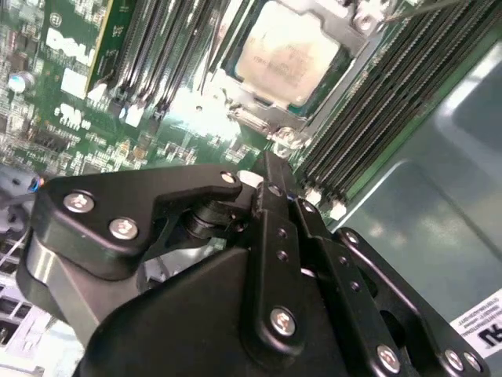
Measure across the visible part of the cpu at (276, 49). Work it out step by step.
True size ≈ 4.3 cm
Edges: (248, 35), (324, 74)
Size in pixels = sqrt((324 - 248)^2 + (74 - 35)^2) = 85 px
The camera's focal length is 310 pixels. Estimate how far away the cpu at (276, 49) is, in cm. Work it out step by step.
Distance from the camera = focal length * true size / size in pixels = 310 * 4.3 / 85 = 15.7 cm
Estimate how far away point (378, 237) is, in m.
0.183
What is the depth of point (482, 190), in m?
0.137
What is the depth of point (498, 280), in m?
0.116
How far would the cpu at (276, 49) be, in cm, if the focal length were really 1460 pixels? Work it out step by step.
Distance from the camera = focal length * true size / size in pixels = 1460 * 4.3 / 85 = 73.9 cm
